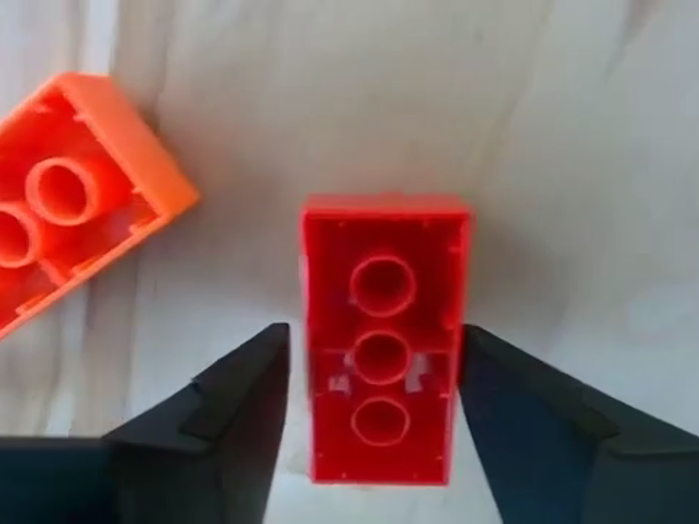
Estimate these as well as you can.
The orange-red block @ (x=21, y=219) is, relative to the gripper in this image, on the left.
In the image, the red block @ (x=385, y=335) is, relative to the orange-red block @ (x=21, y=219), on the right.
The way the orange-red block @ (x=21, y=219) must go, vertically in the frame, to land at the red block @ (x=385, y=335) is down.
